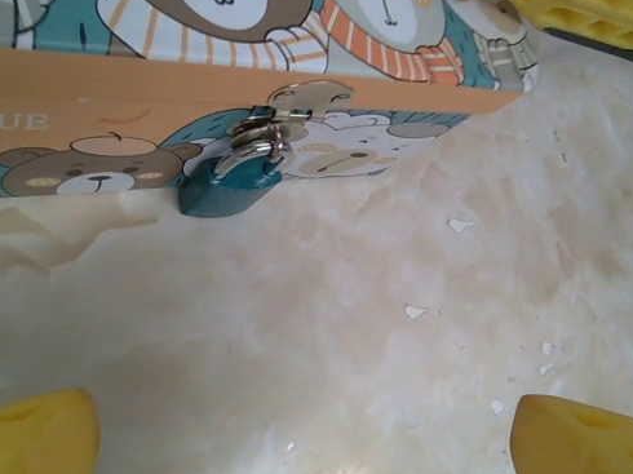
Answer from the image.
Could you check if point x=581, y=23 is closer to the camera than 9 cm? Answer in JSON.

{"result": false}

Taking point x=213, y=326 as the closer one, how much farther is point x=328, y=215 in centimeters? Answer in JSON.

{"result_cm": 3.7}

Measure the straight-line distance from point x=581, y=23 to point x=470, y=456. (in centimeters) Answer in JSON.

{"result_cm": 15.4}

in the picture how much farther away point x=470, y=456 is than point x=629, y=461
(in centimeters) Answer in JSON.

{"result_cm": 12.7}

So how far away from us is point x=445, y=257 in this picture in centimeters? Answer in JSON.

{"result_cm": 22.1}

